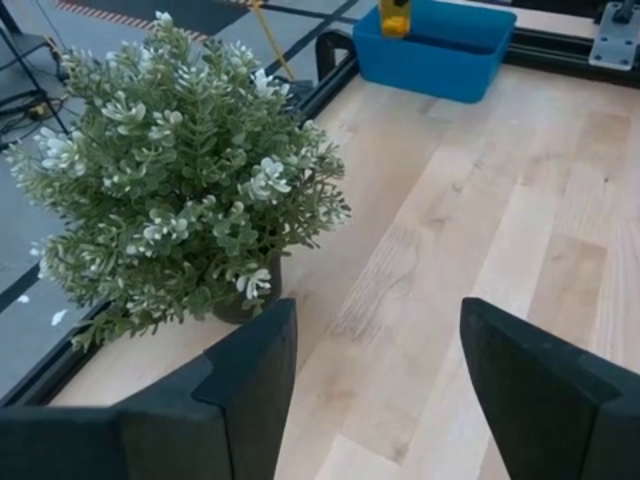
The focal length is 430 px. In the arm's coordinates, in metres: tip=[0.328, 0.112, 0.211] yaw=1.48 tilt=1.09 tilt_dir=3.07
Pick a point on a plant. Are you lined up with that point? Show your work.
Plant: pixel (186, 179)
Spot straight below the gripper: below the picture
Gap right in the picture ≈ -0.096 m
Gap up in the picture ≈ 0.121 m
Picture right, in the arm's axes = (cos(yaw), sin(yaw)) = (cos(1.48), sin(1.48)) = (0.091, 0.996)
Picture up, in the arm's axes = (-sin(yaw), cos(yaw)) = (-0.996, 0.091)
Move = gap right × picture right + gap up × picture up = -0.096 × (0.091, 0.996) + 0.121 × (-0.996, 0.091) = (-0.129, -0.085) m
Goal = tip + move = (0.328, 0.112) + (-0.129, -0.085) = (0.199, 0.027) m
Distance to move = √((-0.129)² + (-0.085)²) = 0.154 m
Lined up (within 0.02 m)? 0.154 ≥ 0.02, so no
